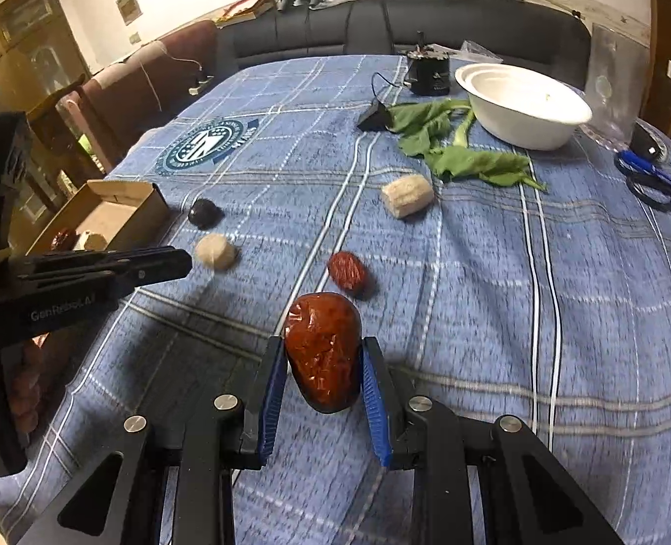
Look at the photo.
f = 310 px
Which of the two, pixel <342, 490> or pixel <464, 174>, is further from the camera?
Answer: It's pixel <464, 174>.
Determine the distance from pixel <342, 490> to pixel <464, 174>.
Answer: They're about 22.7 cm apart.
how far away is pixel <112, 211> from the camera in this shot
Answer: 29.8 cm.
